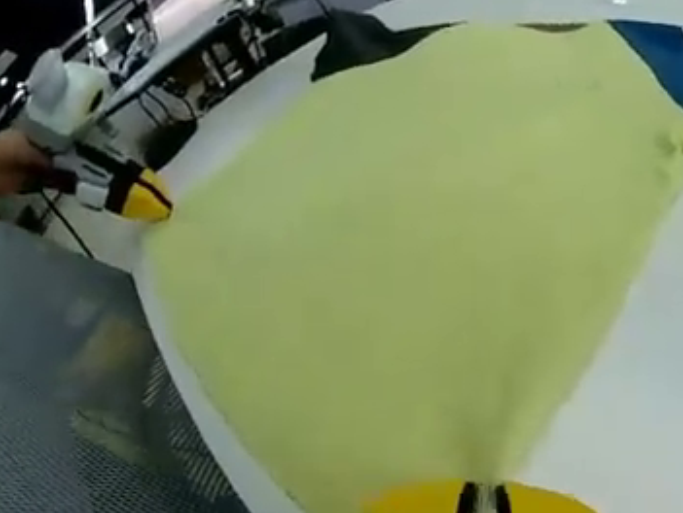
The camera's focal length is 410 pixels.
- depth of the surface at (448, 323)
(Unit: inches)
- Roughly 6.3 in from the viewpoint.
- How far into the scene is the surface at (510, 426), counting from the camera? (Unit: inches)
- Around 4.7 in.
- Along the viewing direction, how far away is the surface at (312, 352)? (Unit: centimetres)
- Looks like 18.6 cm.
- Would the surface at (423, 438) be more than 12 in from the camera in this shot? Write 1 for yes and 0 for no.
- 0
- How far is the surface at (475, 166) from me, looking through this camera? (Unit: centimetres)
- It's roughly 21.8 cm from the lens.
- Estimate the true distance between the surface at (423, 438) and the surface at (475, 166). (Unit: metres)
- 0.151 m or so.
